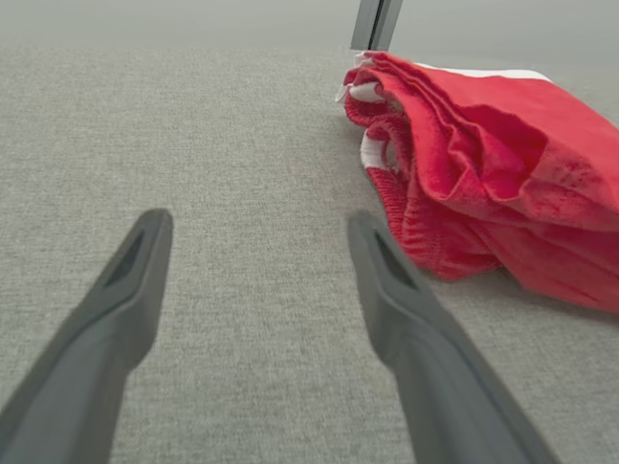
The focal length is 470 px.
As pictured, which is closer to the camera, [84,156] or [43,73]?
[84,156]

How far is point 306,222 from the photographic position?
0.726ft

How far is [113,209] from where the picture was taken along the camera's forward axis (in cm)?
20.8

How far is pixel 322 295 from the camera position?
192mm

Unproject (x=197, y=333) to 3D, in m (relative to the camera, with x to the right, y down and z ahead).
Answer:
(-0.040, 0.037, 0.171)

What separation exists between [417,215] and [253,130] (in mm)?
125

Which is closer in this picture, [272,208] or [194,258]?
[194,258]

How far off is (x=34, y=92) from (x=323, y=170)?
0.627 feet

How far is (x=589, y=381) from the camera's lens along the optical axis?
0.613 feet

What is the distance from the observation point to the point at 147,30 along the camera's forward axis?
25.70 inches

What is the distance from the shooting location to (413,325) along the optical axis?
0.08 meters

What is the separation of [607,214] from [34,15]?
2.398 feet

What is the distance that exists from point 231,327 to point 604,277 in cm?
14.4

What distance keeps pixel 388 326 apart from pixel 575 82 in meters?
0.41

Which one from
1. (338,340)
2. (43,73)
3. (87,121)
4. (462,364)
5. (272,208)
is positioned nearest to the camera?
(462,364)

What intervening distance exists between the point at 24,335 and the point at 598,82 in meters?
0.46

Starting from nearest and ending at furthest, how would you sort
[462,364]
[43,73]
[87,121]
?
[462,364], [87,121], [43,73]

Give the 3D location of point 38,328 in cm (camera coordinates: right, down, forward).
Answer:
(-9.5, 3.4, 16.2)

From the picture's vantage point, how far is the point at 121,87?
298 mm

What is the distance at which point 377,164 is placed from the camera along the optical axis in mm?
243

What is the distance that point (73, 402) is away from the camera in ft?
0.21

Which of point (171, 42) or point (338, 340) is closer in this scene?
point (338, 340)

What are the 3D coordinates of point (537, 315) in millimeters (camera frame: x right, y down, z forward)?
(94, 34, 204)
